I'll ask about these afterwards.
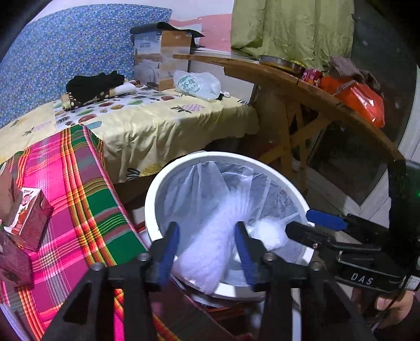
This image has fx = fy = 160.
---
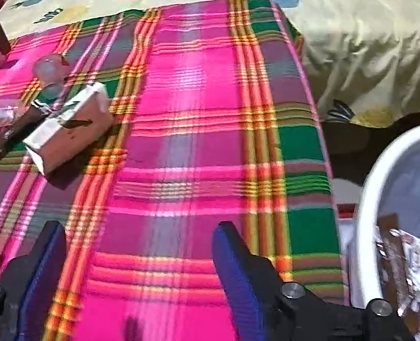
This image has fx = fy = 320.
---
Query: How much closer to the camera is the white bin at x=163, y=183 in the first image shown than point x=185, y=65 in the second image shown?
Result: 4.8 inches
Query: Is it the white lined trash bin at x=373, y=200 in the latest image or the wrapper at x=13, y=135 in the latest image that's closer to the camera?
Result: the white lined trash bin
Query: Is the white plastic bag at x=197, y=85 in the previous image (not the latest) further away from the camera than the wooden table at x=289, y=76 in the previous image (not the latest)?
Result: yes
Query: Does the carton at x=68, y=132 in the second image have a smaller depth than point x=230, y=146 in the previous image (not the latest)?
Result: yes
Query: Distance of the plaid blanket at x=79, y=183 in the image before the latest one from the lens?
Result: about 7.1 inches
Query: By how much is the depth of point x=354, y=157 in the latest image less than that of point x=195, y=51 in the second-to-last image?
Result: 6.9 inches
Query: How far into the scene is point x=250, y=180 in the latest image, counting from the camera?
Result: about 9.1 inches
